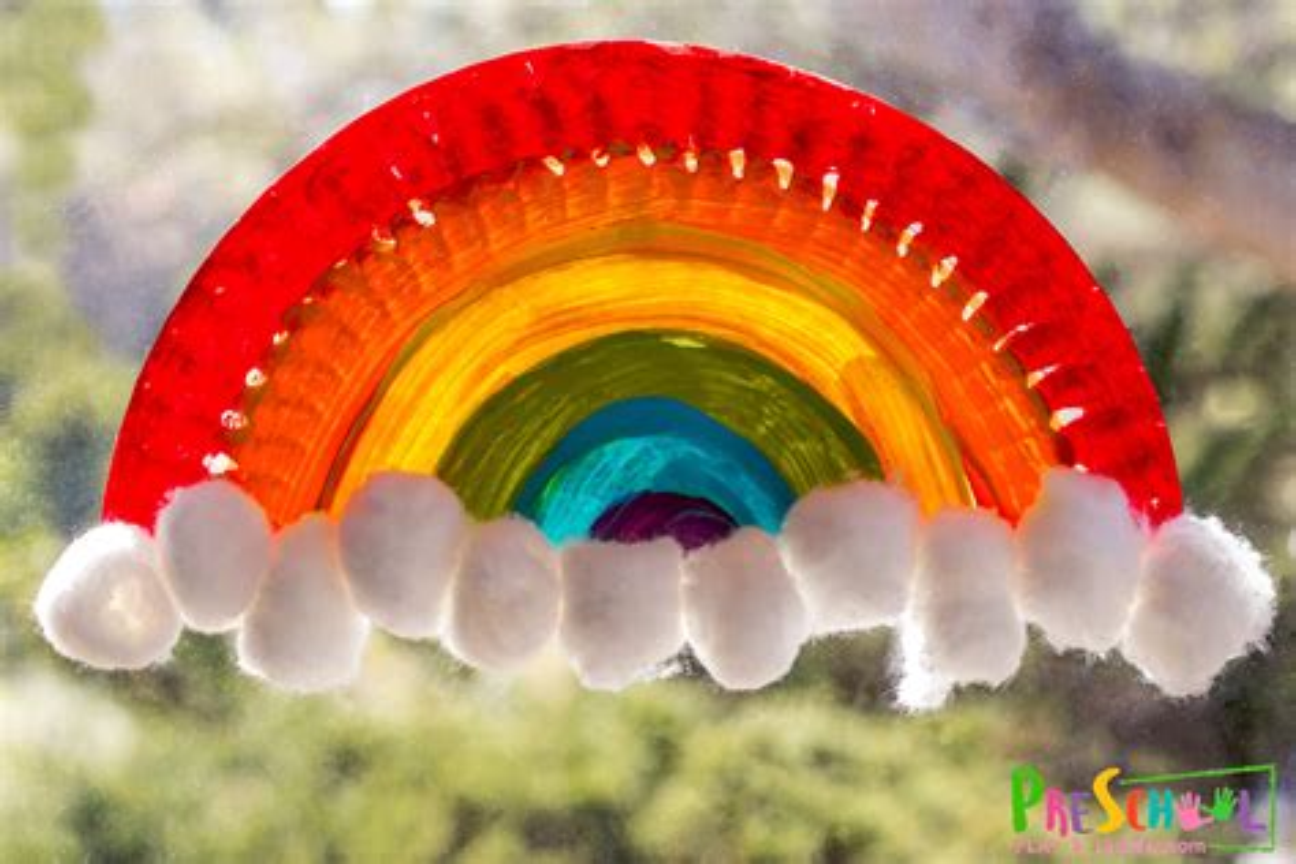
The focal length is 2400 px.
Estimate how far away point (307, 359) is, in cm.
52.7
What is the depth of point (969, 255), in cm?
52.1
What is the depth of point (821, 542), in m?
0.493
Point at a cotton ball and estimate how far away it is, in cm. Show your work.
Location: (963, 602)
Opposite edges: (961, 682), (966, 512)
Size in the image = √((966 − 961)² + (682 − 512)²) = 170 px
True size ≈ 3.5 cm
Distance = focal length × true size / size in the image = 2400 × 3.5 / 170 = 49.4 cm
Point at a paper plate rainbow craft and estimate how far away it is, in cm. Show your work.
Location: (649, 403)
Opposite edges: (135, 392), (1163, 425)
Size in the image = √((1163 − 135)² + (425 − 392)²) = 1029 px
True size ≈ 22.2 cm
Distance = focal length × true size / size in the image = 2400 × 22.2 / 1029 = 51.8 cm
